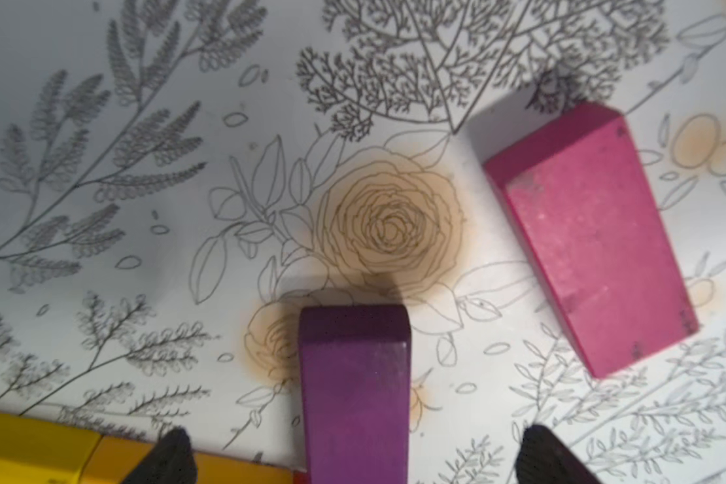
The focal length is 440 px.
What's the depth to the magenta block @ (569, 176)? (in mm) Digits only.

94

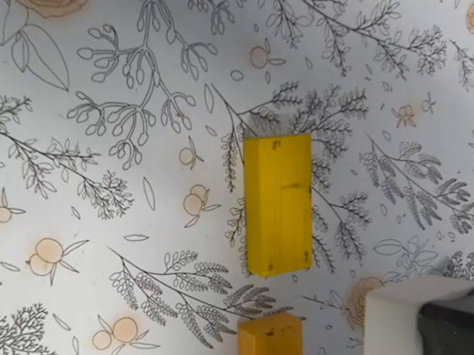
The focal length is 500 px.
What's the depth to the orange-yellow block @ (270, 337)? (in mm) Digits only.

233

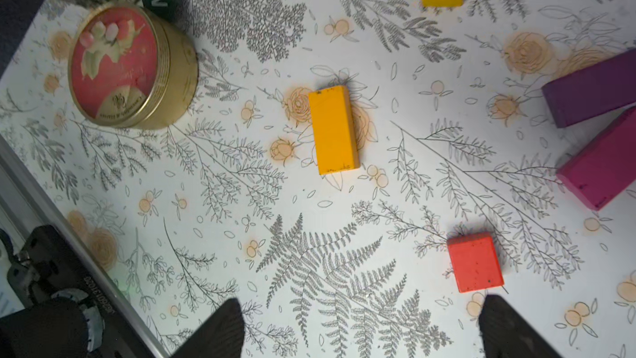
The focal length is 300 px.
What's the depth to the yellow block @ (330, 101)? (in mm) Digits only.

232

